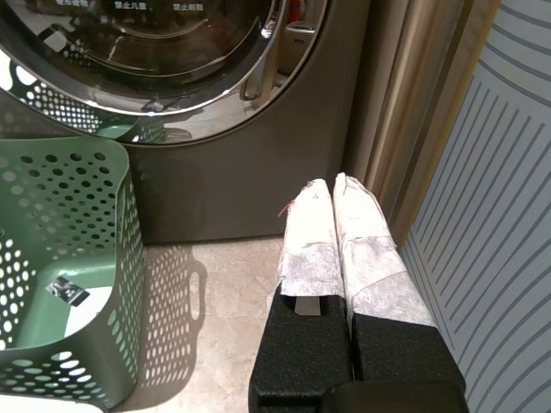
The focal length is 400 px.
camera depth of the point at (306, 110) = 681 millimeters
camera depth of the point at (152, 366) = 722 millimeters
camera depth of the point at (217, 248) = 907 millimeters
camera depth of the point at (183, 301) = 816 millimeters
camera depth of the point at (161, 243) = 907 millimeters
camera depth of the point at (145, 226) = 859 millimeters
